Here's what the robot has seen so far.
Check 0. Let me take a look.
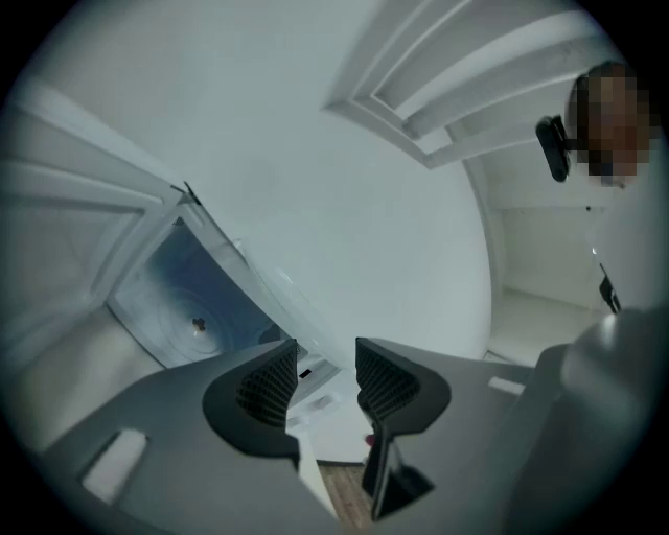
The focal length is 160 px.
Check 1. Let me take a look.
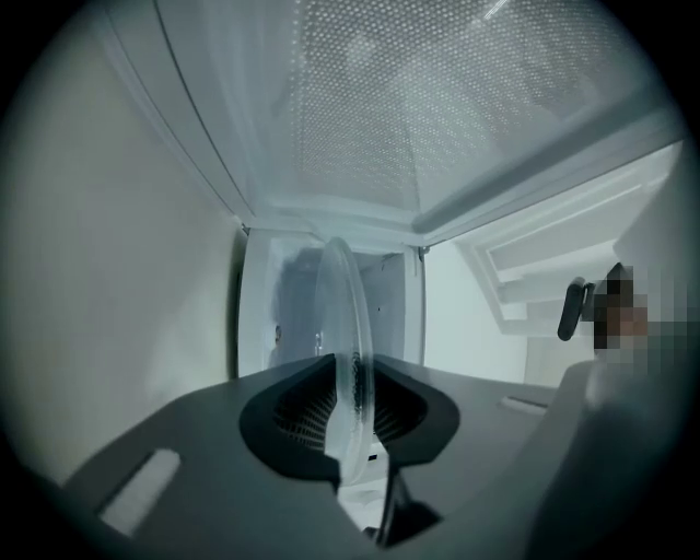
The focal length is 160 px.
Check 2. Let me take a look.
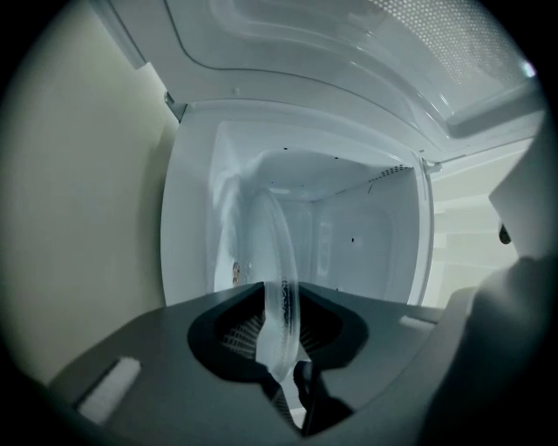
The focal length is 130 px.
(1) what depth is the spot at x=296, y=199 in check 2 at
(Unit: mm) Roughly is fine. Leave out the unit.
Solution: 314
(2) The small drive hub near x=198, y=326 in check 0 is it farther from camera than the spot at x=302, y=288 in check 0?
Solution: No.
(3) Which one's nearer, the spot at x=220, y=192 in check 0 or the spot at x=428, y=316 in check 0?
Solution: spot at x=220, y=192 in check 0
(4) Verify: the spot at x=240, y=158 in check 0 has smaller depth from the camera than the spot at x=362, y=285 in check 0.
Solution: Yes.
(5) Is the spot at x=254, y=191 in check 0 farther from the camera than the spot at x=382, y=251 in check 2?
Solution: Yes.
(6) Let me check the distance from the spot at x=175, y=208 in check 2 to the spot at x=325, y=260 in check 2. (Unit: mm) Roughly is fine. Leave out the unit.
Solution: 307
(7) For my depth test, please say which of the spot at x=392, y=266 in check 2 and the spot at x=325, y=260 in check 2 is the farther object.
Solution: spot at x=325, y=260 in check 2
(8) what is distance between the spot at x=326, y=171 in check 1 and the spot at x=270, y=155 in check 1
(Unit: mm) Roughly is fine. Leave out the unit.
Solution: 38
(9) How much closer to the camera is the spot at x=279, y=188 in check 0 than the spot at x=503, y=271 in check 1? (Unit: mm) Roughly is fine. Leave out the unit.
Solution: 331
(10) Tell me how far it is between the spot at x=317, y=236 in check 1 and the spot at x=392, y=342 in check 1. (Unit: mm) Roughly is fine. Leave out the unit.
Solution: 183
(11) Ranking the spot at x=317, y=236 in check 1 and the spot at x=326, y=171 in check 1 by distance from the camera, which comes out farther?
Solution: spot at x=317, y=236 in check 1
